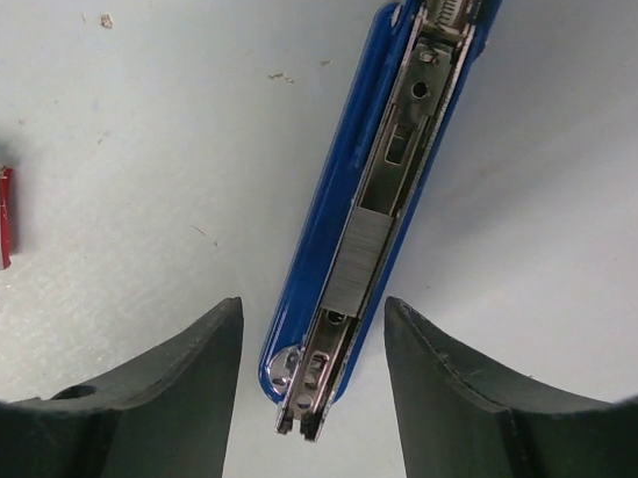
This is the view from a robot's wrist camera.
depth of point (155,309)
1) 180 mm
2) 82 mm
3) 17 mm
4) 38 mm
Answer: 1) 180 mm
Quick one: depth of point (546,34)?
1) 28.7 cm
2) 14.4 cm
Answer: 2) 14.4 cm
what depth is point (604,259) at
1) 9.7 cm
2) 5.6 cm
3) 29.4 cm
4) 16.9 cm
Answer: 4) 16.9 cm
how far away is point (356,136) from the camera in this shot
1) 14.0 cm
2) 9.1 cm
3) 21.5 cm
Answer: 1) 14.0 cm
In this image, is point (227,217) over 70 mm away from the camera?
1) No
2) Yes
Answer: 2) Yes
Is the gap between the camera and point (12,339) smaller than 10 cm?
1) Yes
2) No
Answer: 2) No
